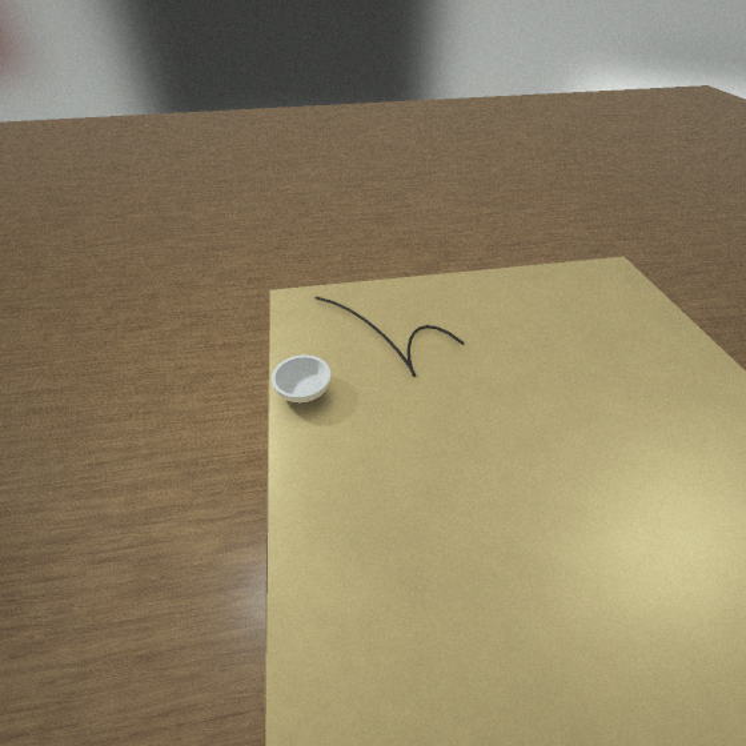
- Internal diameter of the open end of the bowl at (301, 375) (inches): 3.1
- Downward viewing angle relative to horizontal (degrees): 46
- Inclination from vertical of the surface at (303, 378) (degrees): 89
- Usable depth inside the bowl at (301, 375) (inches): 0.9
